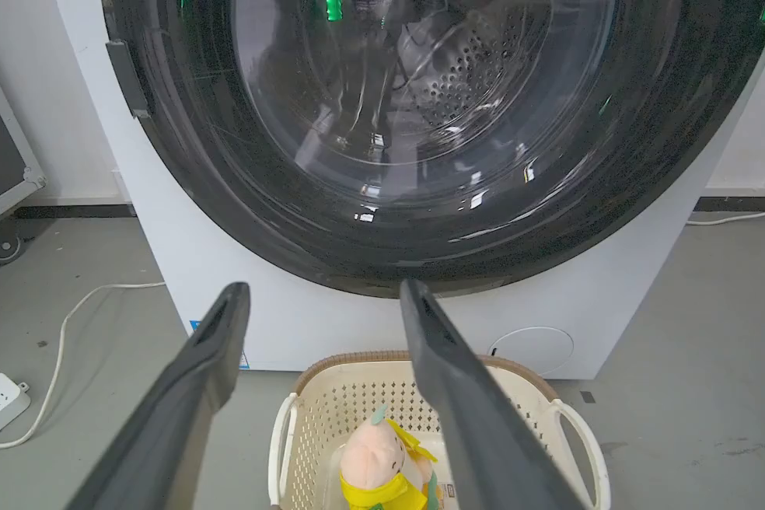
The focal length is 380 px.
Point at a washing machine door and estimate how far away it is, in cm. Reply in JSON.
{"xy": [213, 171], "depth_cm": 36.1}
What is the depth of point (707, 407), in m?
0.530
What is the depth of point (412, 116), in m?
0.385
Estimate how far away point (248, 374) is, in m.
0.639
